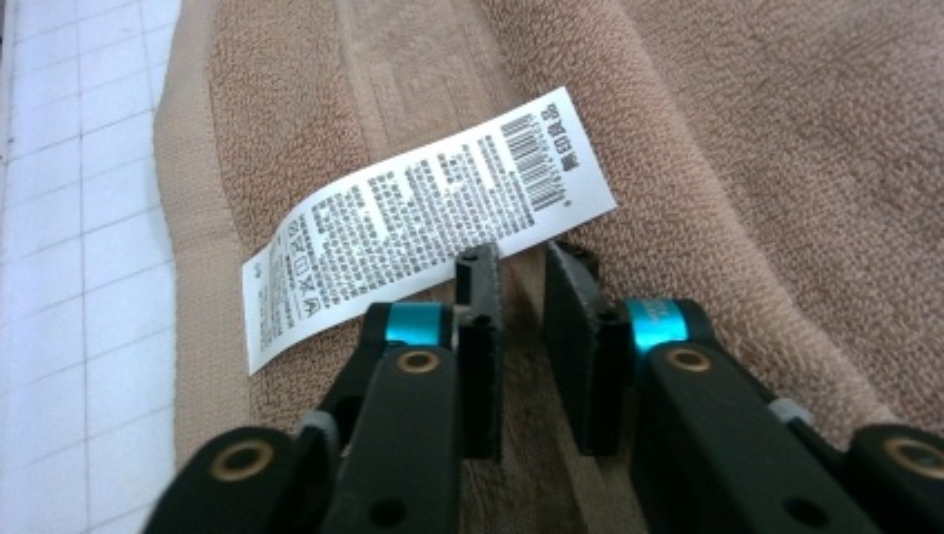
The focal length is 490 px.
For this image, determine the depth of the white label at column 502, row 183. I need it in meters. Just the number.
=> 0.111
